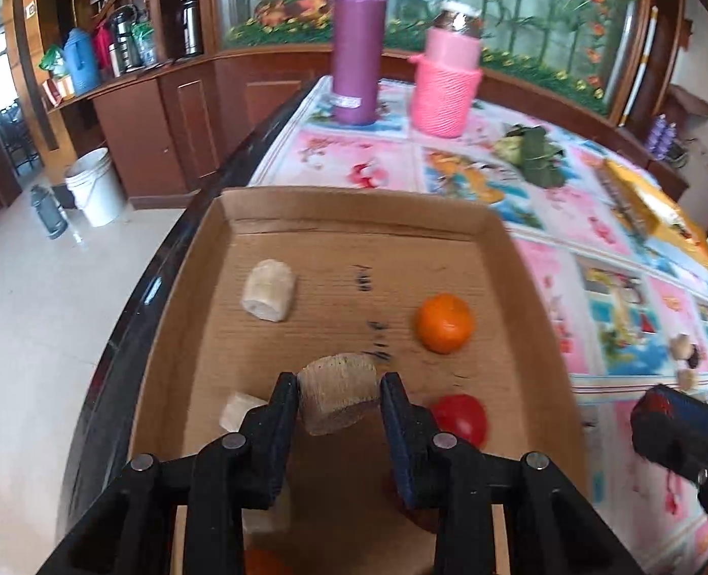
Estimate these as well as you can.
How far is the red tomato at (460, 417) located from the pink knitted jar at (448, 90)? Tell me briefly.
Roughly 357 millimeters in a straight line.
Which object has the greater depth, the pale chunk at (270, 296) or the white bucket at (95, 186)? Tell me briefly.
The white bucket lies farther out.
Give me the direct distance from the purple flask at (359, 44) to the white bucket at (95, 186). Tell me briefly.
Roughly 1591 millimeters.
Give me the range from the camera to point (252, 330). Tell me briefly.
Point (252, 330) sits about 174 millimeters away.
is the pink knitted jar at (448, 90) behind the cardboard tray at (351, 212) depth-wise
yes
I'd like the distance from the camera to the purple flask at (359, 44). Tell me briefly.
The depth is 284 millimeters.
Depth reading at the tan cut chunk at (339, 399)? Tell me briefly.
Approximately 108 millimeters.
